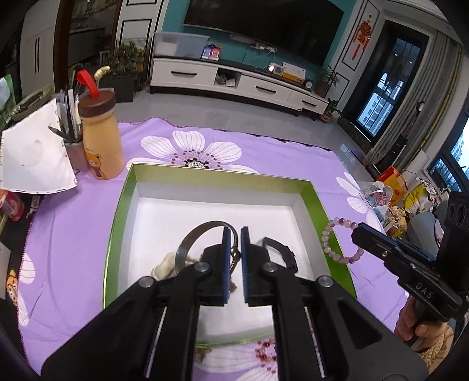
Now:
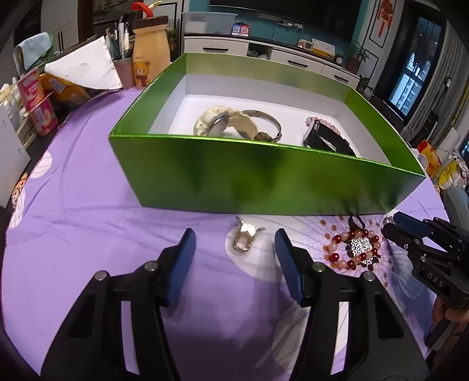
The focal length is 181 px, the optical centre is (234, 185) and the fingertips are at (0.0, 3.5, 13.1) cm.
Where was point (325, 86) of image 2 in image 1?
[280, 186]
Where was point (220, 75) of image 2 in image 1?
[170, 185]
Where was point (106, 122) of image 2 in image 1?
[72, 230]
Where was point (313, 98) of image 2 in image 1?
[267, 195]
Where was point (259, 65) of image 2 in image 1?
[209, 177]
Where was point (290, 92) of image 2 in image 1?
[243, 192]
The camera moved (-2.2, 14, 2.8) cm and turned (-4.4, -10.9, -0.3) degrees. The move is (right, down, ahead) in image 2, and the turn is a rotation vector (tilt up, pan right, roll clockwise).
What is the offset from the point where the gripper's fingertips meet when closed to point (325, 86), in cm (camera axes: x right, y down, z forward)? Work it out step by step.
Match in image 1: (280, 186)
Lens distortion: too large to triangulate
Estimated depth ~ 23.4 cm
Right of the camera ~ 14.9 cm
Down from the camera ~ -16.3 cm
Offset = (right, down, depth) - fingertips = (14.9, -16.3, 23.4) - (0.0, 3.5, 13.1) = (14.9, -19.8, 10.3) cm
If I closed now, would that point be between the fingertips? no
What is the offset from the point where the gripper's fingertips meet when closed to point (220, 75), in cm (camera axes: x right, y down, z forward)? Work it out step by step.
Match in image 1: (170, 185)
Lens distortion: too large to triangulate
Estimated depth ~ 22.8 cm
Right of the camera ~ -2.0 cm
Down from the camera ~ -16.2 cm
Offset = (right, down, depth) - fingertips = (-2.0, -16.2, 22.8) - (0.0, 3.5, 13.1) = (-2.0, -19.7, 9.7) cm
If I closed now, would that point be between the fingertips? no
